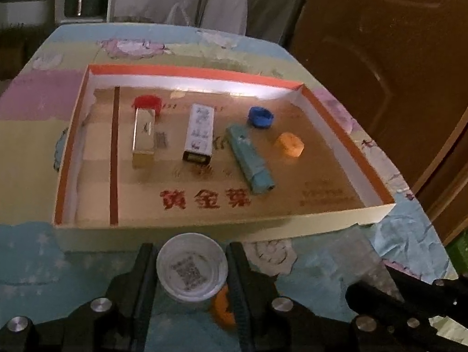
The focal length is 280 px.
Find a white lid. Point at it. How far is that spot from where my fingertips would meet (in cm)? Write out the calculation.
Where the fingertips would meet: at (192, 251), depth ≈ 13.1 cm
White lid: at (192, 262), depth ≈ 11.5 cm
Ahead = object depth − fingertip depth = 11.5 − 13.1 = -1.6 cm
Right of the fingertips ≈ 0.0 cm
Down from the fingertips ≈ 0.1 cm
Distance = √(ahead² + right² + down²) = √((-1.6)² + 0.0² + 0.1²) = 1.6 cm
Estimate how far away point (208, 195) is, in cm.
23.3
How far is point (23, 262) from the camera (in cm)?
15.9
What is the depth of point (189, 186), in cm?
23.6
